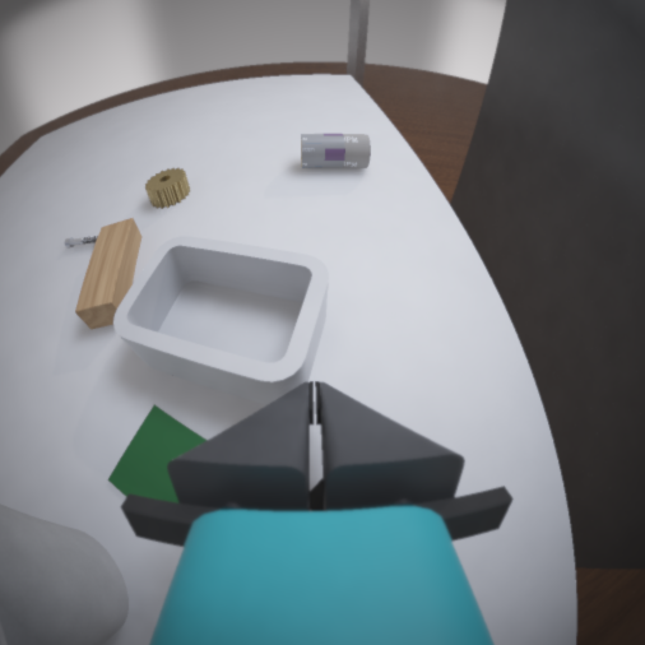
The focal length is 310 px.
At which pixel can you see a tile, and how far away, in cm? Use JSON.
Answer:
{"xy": [153, 456], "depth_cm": 12.7}

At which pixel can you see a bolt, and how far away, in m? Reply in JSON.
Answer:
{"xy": [82, 241], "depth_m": 0.204}

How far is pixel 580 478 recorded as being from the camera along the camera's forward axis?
0.38 m

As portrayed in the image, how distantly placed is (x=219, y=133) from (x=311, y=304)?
309mm

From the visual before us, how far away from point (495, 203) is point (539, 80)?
1.023 ft

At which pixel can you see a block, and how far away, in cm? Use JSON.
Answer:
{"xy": [108, 273], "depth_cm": 16.4}

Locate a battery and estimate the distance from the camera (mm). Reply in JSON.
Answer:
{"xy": [335, 151], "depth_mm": 241}

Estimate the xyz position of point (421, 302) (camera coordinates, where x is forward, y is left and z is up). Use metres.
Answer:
(0.183, -0.060, 0.012)

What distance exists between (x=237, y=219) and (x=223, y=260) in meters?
0.07

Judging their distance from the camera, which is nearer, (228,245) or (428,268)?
(228,245)

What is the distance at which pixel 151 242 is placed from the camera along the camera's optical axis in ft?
0.68

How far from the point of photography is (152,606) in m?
0.09

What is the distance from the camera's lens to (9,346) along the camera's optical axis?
0.503 feet

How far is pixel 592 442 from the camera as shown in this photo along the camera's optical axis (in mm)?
363

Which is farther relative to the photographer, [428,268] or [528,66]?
[528,66]

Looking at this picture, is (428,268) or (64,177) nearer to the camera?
(428,268)

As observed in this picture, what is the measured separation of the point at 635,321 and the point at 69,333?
63.6 centimetres

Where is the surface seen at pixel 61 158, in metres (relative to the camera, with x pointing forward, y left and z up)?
(0.329, 0.423, 0.265)

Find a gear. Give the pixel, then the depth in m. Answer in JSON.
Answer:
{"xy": [168, 189], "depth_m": 0.218}

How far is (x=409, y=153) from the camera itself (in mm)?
292

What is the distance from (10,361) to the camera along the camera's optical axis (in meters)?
0.15

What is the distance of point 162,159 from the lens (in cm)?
28.4
